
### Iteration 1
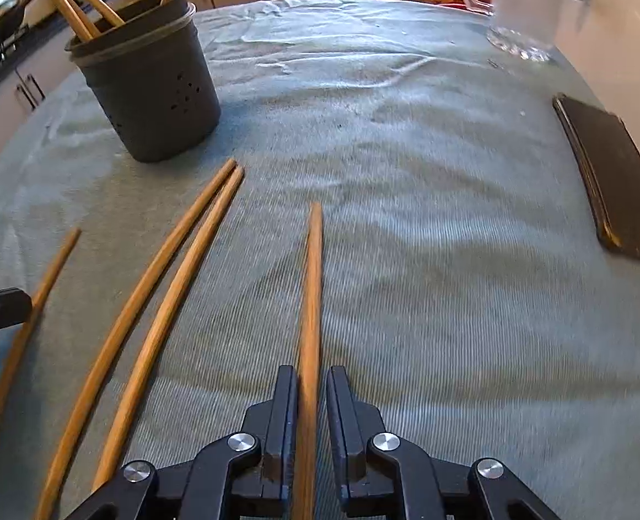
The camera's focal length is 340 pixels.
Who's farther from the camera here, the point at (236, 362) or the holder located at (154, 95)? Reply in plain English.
The holder located at (154, 95) is further.

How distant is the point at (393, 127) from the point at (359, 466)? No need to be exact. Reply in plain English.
190 millimetres or so.

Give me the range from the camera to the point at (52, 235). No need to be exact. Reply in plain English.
It's about 182 millimetres away.


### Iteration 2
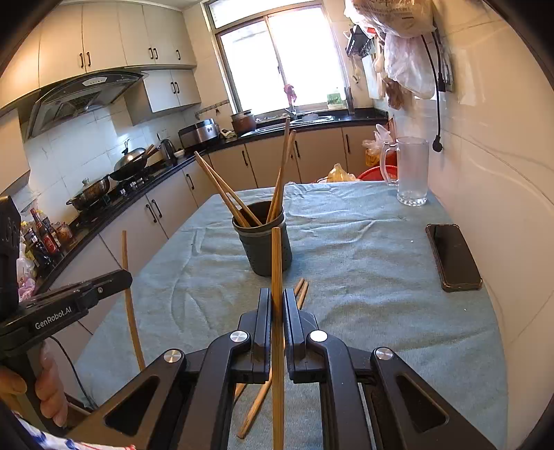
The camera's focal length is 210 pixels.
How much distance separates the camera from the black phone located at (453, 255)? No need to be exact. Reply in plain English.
The black phone located at (453, 255) sits about 259 millimetres away.

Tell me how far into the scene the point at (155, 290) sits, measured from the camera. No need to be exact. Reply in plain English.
Estimated at 380 millimetres.


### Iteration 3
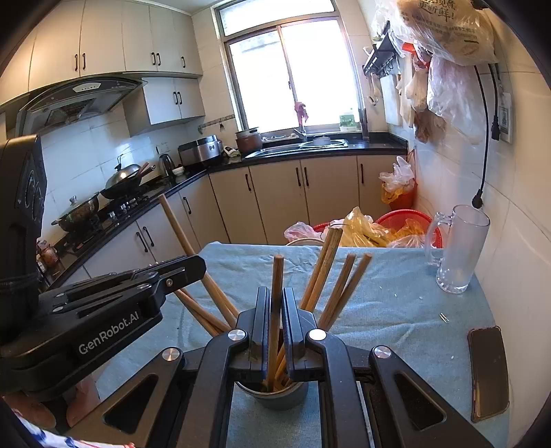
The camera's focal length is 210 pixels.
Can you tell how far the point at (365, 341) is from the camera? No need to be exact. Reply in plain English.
270 millimetres or so.

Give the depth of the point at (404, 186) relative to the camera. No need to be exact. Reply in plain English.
938 millimetres.

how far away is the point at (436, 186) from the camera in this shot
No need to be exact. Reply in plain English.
Estimated at 678 millimetres.

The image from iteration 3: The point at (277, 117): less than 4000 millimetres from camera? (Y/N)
Y.

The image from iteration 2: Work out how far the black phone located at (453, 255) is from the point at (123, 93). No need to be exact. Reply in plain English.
Just about 2074 millimetres.

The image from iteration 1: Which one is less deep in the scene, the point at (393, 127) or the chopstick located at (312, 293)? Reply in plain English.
It looks like the chopstick located at (312, 293) is nearer.

